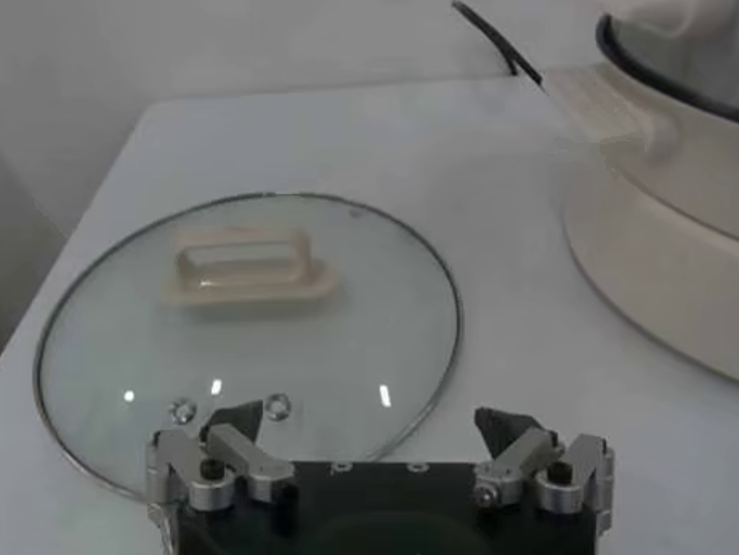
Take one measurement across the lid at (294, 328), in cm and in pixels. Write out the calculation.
True span ≈ 26.9 cm
Edges: (35, 373), (459, 301)
Span in pixels = sqrt((459 - 35)^2 + (373 - 301)^2) = 430 px
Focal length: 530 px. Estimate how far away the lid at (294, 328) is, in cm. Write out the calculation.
Distance from the camera = focal length * true span / span in pixels = 530 * 26.9 / 430 = 33.2 cm
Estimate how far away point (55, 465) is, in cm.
27.9
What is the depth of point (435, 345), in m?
0.318
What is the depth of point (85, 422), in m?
0.293
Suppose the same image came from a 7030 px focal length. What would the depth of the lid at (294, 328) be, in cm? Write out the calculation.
Distance from the camera = focal length * true span / span in pixels = 7030 * 26.9 / 430 = 439.8 cm
